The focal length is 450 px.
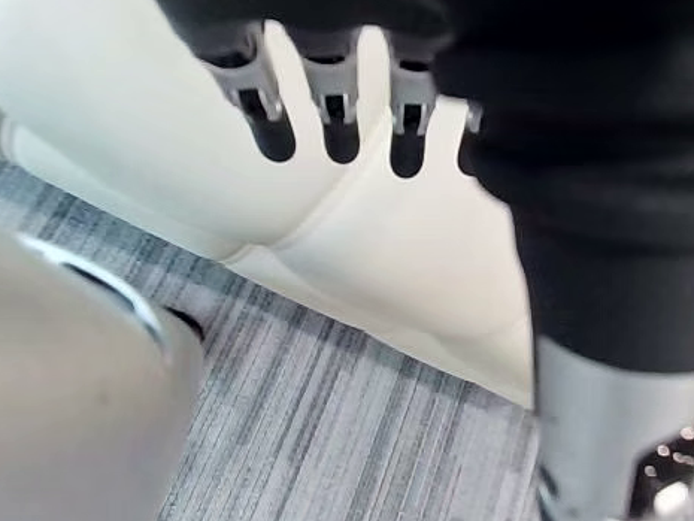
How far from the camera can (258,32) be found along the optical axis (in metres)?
0.128

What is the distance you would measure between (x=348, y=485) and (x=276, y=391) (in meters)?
0.181

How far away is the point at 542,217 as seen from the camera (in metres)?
0.046

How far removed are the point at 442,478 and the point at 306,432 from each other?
0.254 meters

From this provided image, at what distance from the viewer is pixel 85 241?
57.3 centimetres

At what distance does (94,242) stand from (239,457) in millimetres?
317

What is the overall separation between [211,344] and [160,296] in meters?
0.084

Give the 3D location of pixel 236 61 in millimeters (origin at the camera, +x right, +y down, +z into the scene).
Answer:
(-32, -59, 139)

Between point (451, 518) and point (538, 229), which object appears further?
point (451, 518)

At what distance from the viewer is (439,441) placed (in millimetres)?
725

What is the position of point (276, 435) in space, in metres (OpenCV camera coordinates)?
(-0.091, 0.233, 0.627)

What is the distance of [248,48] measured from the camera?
0.436ft

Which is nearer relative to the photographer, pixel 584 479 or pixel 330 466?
pixel 584 479

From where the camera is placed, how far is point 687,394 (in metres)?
0.045

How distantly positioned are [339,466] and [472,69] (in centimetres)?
69.3

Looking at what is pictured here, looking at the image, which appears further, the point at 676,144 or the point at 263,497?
the point at 263,497

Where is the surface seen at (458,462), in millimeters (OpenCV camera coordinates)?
(187, 335, 740)

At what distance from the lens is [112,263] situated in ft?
1.890

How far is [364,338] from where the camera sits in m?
0.678

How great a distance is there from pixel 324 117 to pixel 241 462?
544mm

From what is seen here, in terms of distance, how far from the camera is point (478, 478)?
0.754 m
